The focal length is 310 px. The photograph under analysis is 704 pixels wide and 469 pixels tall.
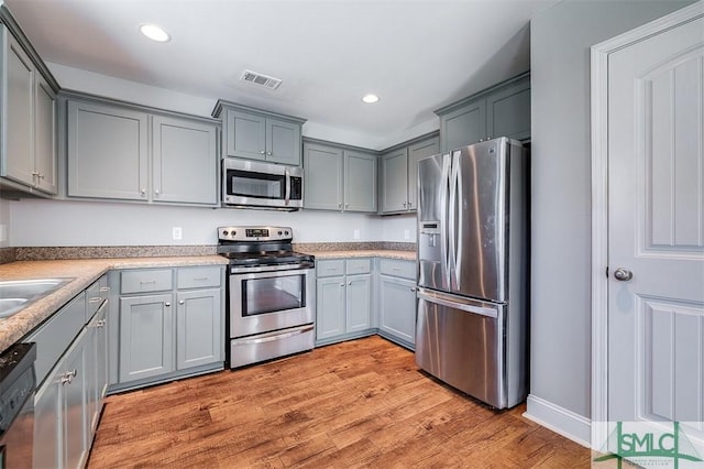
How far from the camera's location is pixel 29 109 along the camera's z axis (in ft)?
5.99

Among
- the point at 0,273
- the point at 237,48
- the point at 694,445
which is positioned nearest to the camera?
the point at 694,445

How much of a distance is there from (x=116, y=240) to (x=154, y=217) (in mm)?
348

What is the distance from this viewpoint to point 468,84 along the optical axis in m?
2.70

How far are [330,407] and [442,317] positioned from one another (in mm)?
1033

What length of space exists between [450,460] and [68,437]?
1714mm

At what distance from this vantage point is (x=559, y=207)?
183 cm

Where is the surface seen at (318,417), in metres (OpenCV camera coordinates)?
(-0.21, 1.17, 1.99)

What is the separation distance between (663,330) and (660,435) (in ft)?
1.66

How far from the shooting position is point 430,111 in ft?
11.1

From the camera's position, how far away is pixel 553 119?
6.08 feet

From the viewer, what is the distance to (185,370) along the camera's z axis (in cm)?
247

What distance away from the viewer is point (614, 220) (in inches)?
63.7

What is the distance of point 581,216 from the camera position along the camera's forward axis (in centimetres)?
174

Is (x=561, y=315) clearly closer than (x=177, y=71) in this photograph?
Yes

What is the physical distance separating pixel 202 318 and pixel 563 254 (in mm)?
2607

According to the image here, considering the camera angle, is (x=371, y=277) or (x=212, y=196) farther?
(x=371, y=277)

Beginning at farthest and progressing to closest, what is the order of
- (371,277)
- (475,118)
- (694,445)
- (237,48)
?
1. (371,277)
2. (475,118)
3. (237,48)
4. (694,445)

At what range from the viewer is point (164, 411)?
2.05m

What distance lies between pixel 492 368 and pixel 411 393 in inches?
24.1

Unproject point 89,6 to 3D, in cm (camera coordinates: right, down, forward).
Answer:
(-153, -133, 181)

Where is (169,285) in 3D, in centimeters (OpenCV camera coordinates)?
(-140, 39, 239)

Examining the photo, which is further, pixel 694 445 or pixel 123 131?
pixel 123 131
